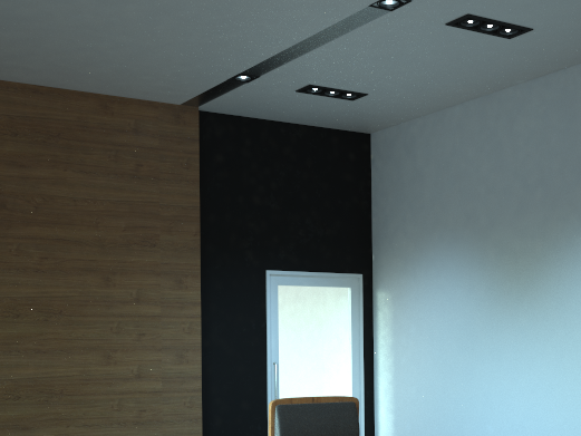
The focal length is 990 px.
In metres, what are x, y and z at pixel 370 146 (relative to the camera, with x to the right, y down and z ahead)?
(0.88, -0.77, 11.01)

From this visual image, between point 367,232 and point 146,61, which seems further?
point 367,232

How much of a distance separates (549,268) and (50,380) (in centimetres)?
450

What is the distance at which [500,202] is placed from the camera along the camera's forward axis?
9.18 metres

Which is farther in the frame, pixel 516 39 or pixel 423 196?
pixel 423 196

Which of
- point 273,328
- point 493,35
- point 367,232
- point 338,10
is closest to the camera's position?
point 338,10

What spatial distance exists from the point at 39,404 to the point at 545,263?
4.62 metres

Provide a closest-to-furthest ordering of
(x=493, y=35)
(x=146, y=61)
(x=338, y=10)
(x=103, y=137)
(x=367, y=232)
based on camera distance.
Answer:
(x=338, y=10) < (x=493, y=35) < (x=146, y=61) < (x=103, y=137) < (x=367, y=232)

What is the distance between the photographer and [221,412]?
31.7 feet

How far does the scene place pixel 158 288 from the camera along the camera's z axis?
9378 mm

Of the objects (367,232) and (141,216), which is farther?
(367,232)

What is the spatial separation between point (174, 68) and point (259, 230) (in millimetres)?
2194

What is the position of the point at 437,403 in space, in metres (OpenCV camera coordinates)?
(1.47, 1.84, 9.71)

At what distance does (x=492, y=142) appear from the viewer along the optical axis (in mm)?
9333

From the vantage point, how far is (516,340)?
29.0 ft

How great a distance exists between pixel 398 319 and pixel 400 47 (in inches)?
132

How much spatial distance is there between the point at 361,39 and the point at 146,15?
65.6 inches

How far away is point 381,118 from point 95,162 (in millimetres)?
2996

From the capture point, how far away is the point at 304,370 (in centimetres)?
1024

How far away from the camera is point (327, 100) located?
9.63 m

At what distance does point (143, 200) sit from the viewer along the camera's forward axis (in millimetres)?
9414

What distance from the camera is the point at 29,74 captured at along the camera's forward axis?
8.70 m

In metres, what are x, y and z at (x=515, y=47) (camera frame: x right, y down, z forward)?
(1.79, -1.34, 8.04)
